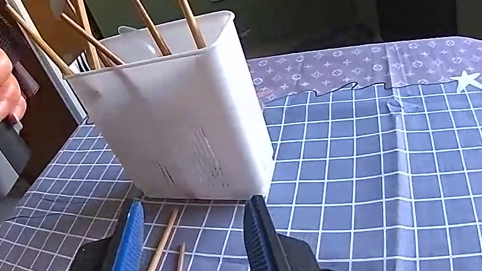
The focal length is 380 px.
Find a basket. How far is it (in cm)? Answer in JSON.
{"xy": [186, 113], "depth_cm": 28.4}
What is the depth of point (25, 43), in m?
1.271
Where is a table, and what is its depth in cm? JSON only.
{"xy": [408, 206], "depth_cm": 26.2}
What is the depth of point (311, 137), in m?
0.371
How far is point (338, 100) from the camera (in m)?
0.397
